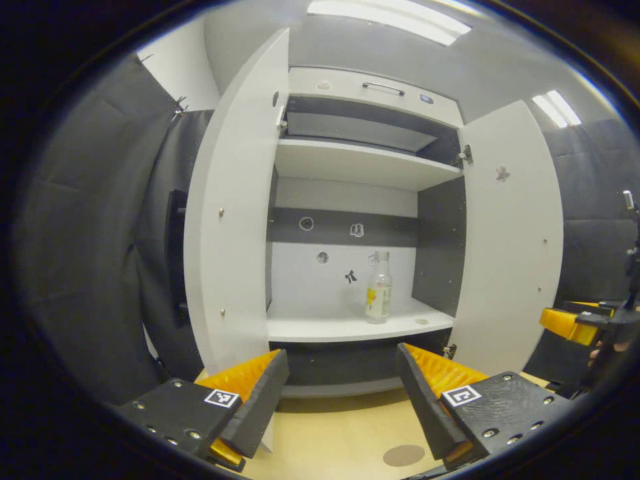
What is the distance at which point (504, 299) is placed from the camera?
303 millimetres

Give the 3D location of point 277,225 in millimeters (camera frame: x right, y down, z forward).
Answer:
(-139, -53, 685)

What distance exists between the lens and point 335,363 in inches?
22.64

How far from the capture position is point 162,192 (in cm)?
72.6

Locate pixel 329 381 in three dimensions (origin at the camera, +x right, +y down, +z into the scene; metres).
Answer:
(0.017, 0.450, 0.475)

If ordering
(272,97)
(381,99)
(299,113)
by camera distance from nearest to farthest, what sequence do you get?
(272,97)
(381,99)
(299,113)

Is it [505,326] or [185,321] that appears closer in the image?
[505,326]

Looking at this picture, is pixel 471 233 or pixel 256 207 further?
pixel 471 233

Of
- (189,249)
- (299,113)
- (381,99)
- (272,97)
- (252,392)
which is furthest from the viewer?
(299,113)

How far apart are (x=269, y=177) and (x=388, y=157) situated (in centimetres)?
27.7

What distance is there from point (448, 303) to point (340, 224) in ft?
1.455

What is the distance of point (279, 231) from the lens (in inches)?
27.00

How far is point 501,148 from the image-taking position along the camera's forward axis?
30.7 centimetres

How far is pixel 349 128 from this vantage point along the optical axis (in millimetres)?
579

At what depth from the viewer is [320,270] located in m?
0.696

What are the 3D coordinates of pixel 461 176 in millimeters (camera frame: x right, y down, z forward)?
(384, -203, 470)

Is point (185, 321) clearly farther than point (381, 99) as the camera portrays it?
Yes

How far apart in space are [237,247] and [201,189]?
105 millimetres

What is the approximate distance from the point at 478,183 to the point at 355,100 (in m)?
0.382

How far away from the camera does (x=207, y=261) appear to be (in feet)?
0.472

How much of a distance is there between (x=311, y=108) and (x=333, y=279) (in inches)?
23.53

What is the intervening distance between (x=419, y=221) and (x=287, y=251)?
18.93 inches

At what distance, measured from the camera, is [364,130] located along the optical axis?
58.1 cm
